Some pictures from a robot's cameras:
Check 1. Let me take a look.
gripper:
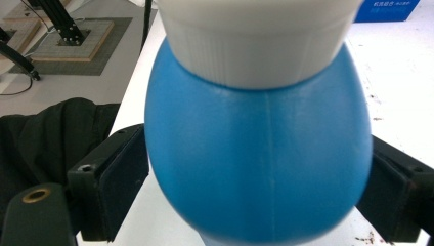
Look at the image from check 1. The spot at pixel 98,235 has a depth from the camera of 7 cm.
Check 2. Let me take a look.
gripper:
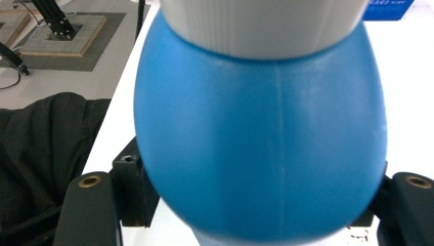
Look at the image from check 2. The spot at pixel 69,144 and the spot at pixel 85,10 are 175 cm apart.
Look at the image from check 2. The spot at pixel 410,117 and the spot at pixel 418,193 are 22 cm apart.
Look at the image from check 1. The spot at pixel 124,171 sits 8 cm from the camera.
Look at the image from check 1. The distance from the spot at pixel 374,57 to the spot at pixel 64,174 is 46 cm.
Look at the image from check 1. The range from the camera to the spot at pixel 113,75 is 130 cm.
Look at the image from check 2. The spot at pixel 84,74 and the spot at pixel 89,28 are 42 cm apart.
